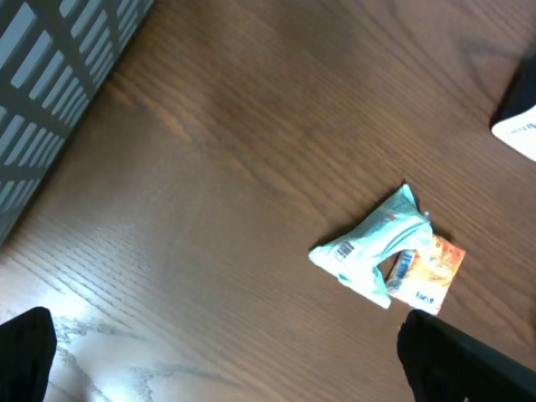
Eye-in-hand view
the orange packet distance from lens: 0.357m
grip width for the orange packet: 0.057m
